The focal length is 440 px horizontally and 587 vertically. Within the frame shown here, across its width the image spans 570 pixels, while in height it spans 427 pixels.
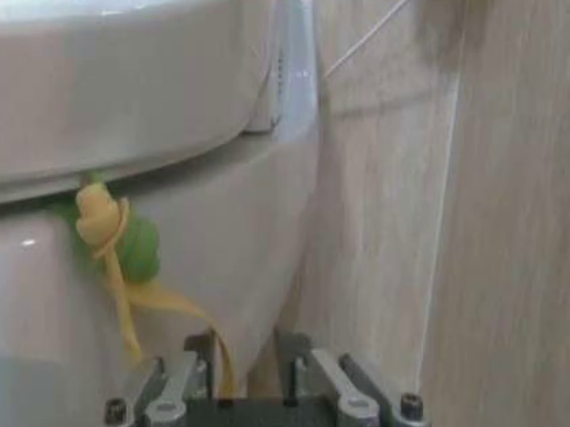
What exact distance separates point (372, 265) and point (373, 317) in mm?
68

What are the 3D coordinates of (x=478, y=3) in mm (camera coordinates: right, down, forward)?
(286, -236, 697)

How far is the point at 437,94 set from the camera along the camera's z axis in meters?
0.751

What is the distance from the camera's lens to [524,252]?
0.500m

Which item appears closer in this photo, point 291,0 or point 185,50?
point 185,50

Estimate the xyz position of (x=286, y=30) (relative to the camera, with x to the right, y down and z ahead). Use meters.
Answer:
(0.001, -0.175, 0.566)

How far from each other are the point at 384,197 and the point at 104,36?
64.1 cm

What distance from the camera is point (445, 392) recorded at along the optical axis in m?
0.673

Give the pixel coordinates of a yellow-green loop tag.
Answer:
(119, 237)

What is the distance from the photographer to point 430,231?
2.512 feet

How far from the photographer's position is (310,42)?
1.916ft

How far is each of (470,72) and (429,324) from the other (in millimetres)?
307

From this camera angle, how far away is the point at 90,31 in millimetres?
173

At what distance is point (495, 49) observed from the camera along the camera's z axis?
0.623m

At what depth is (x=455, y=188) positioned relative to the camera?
719 mm

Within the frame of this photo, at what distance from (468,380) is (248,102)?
445 millimetres

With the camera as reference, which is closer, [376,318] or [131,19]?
[131,19]

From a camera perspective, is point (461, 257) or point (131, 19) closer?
point (131, 19)
